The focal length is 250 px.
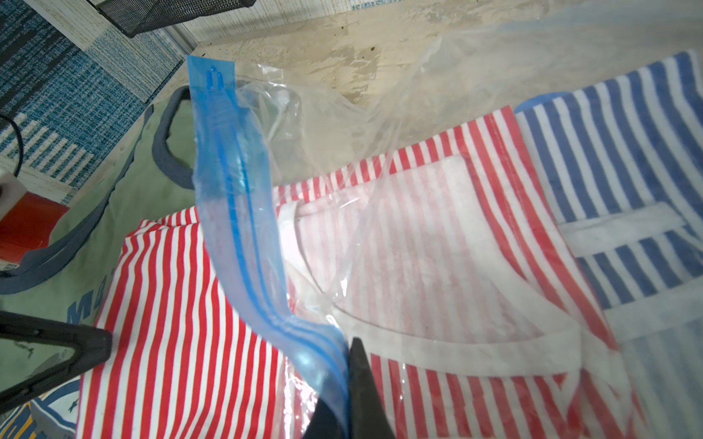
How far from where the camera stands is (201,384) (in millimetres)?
157

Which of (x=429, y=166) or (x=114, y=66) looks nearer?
(x=429, y=166)

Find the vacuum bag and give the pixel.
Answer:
(380, 125)

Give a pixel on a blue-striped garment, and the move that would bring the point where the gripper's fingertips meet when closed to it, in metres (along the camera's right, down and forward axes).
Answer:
[627,152], offset (0.153, -0.084, 0.040)

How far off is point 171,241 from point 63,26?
538mm

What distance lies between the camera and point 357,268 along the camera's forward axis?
0.502 ft

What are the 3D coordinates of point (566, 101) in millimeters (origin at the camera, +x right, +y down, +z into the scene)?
(137, -68, 154)

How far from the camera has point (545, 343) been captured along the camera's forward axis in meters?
0.12

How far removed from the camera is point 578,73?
176mm

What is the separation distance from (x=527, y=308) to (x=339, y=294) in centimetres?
9.9

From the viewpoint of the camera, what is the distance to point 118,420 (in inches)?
6.08

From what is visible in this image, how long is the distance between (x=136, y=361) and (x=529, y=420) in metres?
0.23

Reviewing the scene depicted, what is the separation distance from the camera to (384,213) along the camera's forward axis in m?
0.16

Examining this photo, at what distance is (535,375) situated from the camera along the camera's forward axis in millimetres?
114

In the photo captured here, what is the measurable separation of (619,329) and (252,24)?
592 mm

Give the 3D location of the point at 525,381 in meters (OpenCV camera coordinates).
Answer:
(0.083, 0.071, 0.115)

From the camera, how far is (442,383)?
0.12 m

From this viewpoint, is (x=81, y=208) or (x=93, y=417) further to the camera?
(x=81, y=208)

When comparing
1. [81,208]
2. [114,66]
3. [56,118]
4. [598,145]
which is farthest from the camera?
[114,66]
